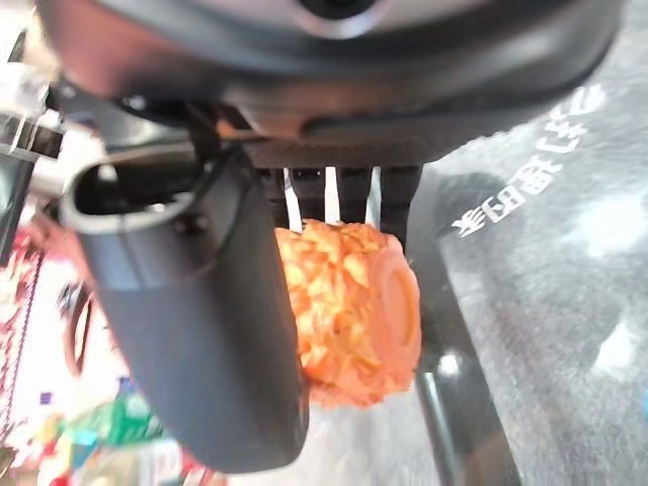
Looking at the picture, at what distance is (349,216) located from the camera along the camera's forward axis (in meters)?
0.140

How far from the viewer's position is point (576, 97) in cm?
17.2

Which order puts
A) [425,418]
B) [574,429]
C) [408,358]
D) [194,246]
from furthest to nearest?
[425,418], [574,429], [408,358], [194,246]

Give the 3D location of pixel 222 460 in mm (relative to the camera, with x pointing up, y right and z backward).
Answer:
(-41, -19, -61)

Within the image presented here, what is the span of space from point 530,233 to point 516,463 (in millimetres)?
131

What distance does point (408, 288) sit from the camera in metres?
0.114

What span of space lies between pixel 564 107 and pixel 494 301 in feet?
0.392

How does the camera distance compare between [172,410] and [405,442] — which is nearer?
[172,410]

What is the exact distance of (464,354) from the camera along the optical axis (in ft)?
0.661

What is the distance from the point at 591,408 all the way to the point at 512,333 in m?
0.048

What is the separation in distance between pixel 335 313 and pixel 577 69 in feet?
0.247

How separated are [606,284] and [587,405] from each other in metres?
0.062

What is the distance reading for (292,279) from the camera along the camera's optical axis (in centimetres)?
10.2

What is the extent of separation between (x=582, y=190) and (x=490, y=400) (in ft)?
0.429

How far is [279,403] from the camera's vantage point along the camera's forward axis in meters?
0.062

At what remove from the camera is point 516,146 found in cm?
19.3

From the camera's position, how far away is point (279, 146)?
2.75 inches

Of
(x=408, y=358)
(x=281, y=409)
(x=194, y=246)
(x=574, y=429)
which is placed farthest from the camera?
(x=574, y=429)

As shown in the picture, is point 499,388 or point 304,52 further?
point 499,388

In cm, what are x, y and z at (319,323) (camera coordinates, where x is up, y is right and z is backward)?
(-2.1, -0.1, -9.4)

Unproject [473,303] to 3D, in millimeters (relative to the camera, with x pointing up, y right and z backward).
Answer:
(-33, 100, -201)

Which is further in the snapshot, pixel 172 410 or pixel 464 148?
pixel 464 148

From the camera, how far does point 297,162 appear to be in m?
0.081
